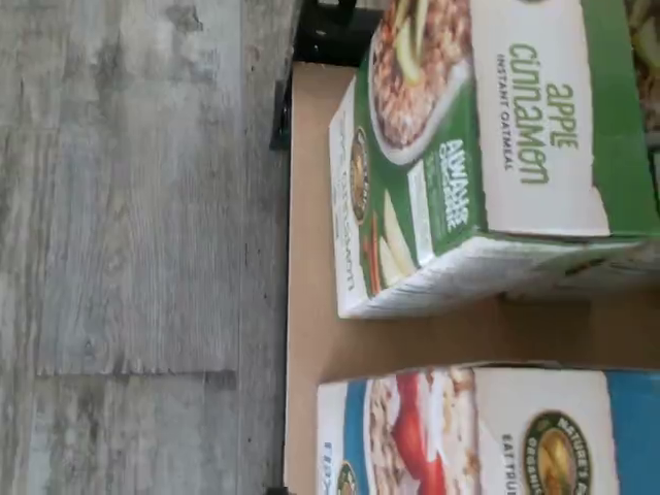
What's the distance to pixel 308,185 from the camera position? [centimetres] No need to be exact.
40 centimeters

How far is pixel 509,154 from where the picture was taken? [centimetres] No need to be exact.
20 centimeters

Depth-wise, which is further back, pixel 46,419 or pixel 533,372?
pixel 46,419

Which is farther away in this picture, pixel 27,144 or pixel 335,236?
pixel 27,144

